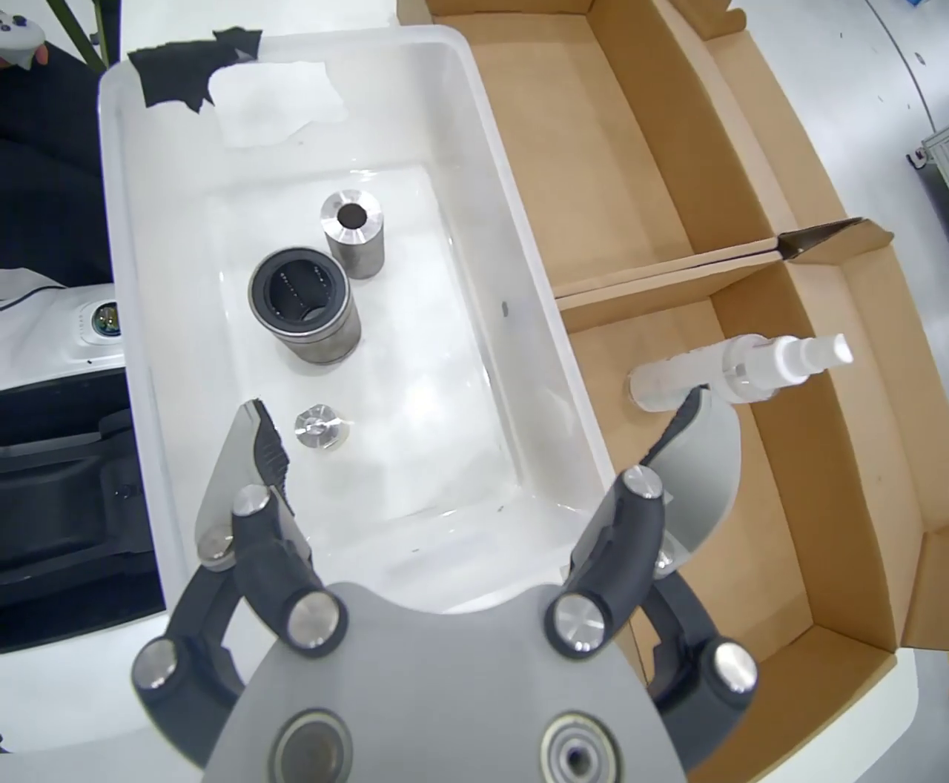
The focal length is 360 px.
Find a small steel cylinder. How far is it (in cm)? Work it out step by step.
Position in the image: (354, 233)
Endpoints: (350, 189), (353, 278)
Size in pixels = sqrt((353 - 350)^2 + (278 - 189)^2) = 89 px
Actual size ≈ 5.8 cm
Depth = focal length * actual size / size in pixels = 360 * 5.8 / 89 = 23.5 cm
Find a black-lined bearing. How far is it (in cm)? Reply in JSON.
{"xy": [304, 308], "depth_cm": 24.4}
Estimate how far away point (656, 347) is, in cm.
29.4
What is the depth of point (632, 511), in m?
0.078
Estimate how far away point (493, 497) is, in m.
0.253
